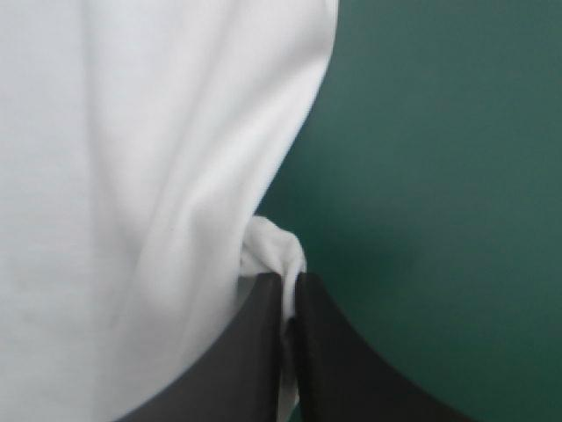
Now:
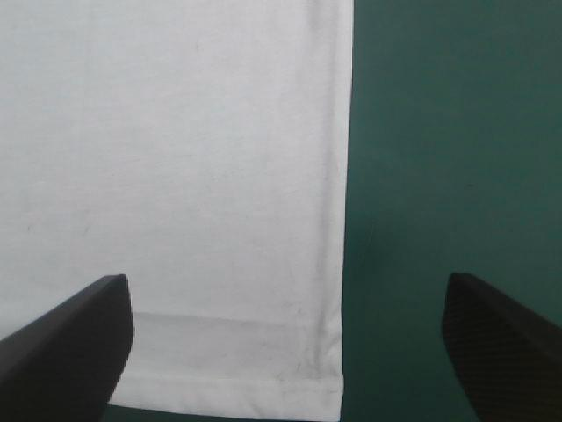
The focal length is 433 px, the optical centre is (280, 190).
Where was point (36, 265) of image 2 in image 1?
out of view
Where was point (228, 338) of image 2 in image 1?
out of view
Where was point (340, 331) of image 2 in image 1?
out of view
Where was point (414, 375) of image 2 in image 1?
out of view
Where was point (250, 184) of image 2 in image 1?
out of view
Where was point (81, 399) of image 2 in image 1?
on the gripper
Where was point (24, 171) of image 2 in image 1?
out of view
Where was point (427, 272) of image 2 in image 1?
out of view
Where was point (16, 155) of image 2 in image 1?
out of view
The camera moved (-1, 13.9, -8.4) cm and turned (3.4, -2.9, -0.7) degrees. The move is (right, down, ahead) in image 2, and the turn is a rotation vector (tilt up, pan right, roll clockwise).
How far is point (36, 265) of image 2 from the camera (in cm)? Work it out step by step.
In image 1: out of view, so can't triangulate
Estimated depth ≈ 25.5 cm
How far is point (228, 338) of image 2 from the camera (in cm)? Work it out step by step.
In image 1: out of view, so can't triangulate
Estimated depth ≈ 25.2 cm
